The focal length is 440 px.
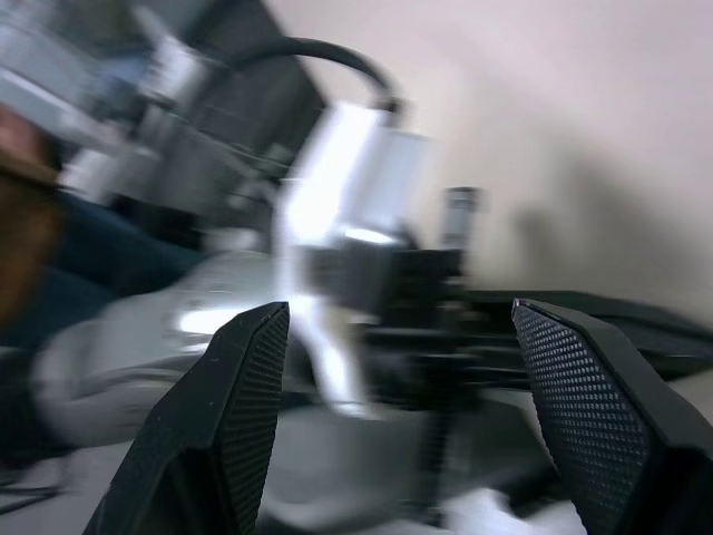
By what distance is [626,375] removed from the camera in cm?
6.6

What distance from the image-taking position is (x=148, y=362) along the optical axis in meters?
0.20

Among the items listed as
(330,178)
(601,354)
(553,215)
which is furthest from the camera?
(553,215)

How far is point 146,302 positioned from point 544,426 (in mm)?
188

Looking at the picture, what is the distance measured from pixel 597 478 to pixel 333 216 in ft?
0.26

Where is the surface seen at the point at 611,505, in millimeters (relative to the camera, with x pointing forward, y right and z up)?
(66, 39, -35)

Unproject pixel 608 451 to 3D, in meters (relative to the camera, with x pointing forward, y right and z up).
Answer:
(0.067, 0.040, -0.028)

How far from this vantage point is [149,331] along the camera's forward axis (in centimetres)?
20.3

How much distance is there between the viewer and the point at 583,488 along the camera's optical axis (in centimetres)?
7.3

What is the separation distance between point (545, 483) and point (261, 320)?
0.13 m

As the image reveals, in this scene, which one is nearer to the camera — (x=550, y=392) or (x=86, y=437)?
(x=550, y=392)

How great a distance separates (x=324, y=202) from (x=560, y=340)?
2.61 inches

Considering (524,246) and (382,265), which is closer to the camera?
(382,265)

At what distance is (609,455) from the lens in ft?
0.22

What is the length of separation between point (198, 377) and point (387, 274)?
2.57 inches

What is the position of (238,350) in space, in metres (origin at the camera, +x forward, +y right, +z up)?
(0.074, -0.018, -0.013)

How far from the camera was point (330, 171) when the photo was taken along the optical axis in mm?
120

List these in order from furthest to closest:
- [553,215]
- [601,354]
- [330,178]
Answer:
[553,215], [330,178], [601,354]

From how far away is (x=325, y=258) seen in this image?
4.79 inches

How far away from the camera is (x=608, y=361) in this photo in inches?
2.73

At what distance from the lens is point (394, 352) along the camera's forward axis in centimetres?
13.1

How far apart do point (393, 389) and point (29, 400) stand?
181mm

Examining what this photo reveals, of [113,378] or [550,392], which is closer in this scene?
[550,392]
